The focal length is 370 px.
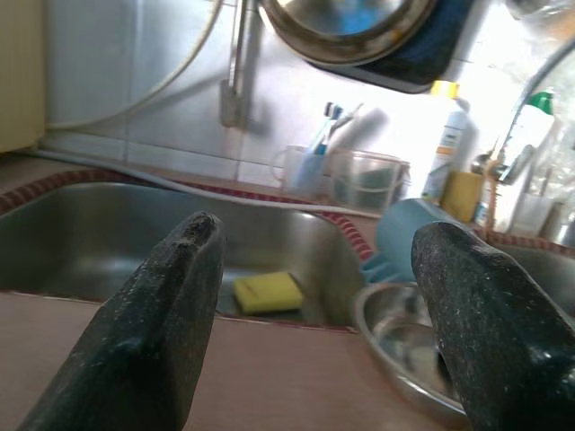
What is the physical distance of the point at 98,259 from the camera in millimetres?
540

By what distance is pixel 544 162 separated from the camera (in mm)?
623

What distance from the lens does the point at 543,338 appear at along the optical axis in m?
0.057

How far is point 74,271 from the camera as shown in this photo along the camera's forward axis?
1.671 ft

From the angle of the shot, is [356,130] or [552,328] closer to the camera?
[552,328]

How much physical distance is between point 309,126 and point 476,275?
1.903ft

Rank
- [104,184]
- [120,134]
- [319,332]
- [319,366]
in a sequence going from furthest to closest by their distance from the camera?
[120,134]
[104,184]
[319,332]
[319,366]

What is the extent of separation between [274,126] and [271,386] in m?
0.485

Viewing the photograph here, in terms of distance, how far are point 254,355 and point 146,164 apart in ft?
1.578

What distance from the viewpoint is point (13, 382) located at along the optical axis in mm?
176

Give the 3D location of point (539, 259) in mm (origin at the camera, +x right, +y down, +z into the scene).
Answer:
(453, 88, 651)

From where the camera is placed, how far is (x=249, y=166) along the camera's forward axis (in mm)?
641

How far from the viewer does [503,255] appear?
76mm

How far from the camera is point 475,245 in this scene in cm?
8.2

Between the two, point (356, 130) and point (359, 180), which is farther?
point (356, 130)

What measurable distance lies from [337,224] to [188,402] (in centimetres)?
48.4

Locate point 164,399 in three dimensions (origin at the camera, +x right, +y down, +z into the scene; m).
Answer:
(-0.021, 0.032, 0.061)

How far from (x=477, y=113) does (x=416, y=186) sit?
0.666 feet

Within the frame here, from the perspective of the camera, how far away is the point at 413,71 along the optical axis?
57.8cm

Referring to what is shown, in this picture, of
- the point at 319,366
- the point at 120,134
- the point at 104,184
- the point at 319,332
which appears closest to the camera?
the point at 319,366

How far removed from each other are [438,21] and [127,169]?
1.713 ft

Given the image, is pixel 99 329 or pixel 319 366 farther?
pixel 319 366

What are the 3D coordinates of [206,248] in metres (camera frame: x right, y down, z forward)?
(-0.019, 0.008, 0.082)
